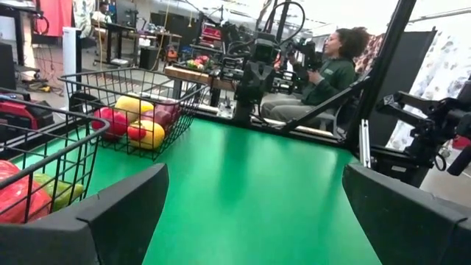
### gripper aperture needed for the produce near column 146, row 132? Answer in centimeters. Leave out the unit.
6.7

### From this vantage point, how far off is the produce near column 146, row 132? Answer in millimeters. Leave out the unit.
456

